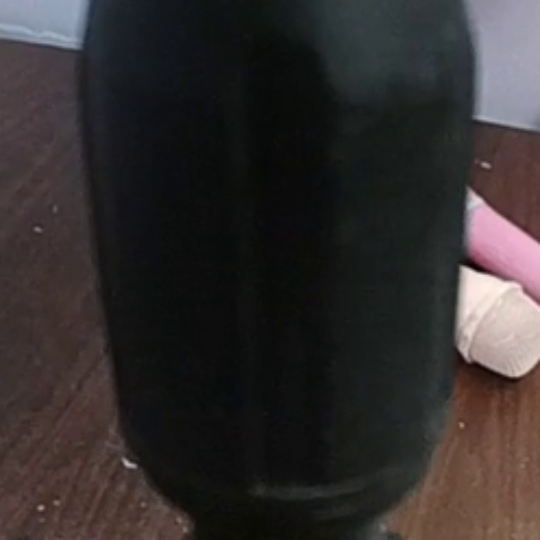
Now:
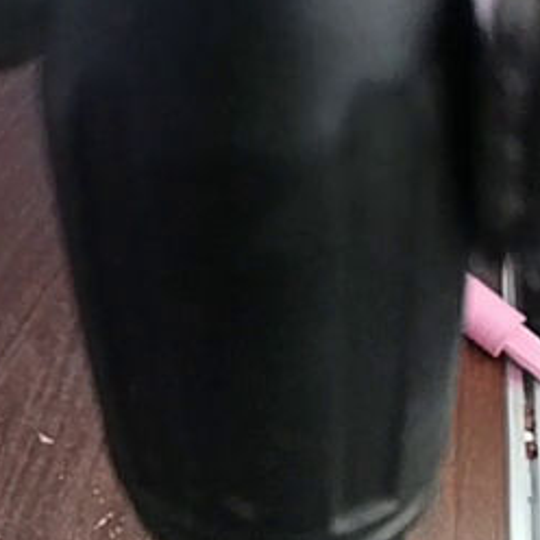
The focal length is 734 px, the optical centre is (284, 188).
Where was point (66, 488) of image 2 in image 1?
[147, 516]
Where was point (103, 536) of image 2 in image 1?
out of view
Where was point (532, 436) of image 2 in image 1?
out of view
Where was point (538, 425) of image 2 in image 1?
out of view
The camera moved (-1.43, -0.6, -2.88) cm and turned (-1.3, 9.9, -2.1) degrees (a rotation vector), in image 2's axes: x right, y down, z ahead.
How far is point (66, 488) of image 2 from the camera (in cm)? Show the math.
In image 1: (147, 516)
Lens distortion: too large to triangulate
Estimated depth ≈ 33.2 cm
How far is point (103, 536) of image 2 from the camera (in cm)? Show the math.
In image 1: out of view, so can't triangulate
Estimated depth ≈ 31.6 cm
